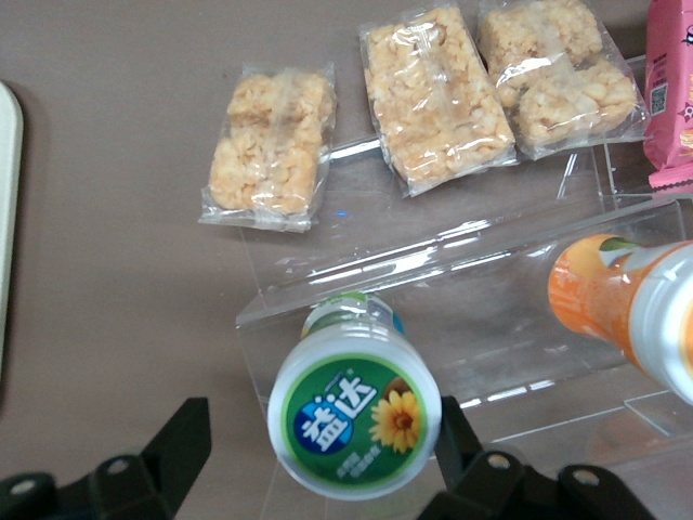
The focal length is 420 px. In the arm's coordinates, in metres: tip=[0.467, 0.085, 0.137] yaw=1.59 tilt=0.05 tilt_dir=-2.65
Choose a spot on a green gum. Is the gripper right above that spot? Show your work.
Green gum: at (354, 411)
Where the gripper would land: (325, 404)
Gap right in the picture ≈ 0.012 m
Gap up in the picture ≈ 0.008 m
Picture right, in the arm's axes = (cos(yaw), sin(yaw)) = (cos(1.59), sin(1.59)) = (-0.019, 1.000)
Picture up, in the arm's axes = (-sin(yaw), cos(yaw)) = (-1.000, -0.019)
Move = gap right × picture right + gap up × picture up = 0.012 × (-0.019, 1.000) + 0.008 × (-1.000, -0.019) = (-0.008, 0.012) m
New position = tip + move = (0.467, 0.085) + (-0.008, 0.012) = (0.459, 0.097) m
Distance to move = √((-0.008)² + 0.012²) = 0.014 m
Lined up (within 0.02 m)? 0.014 < 0.02, so yes
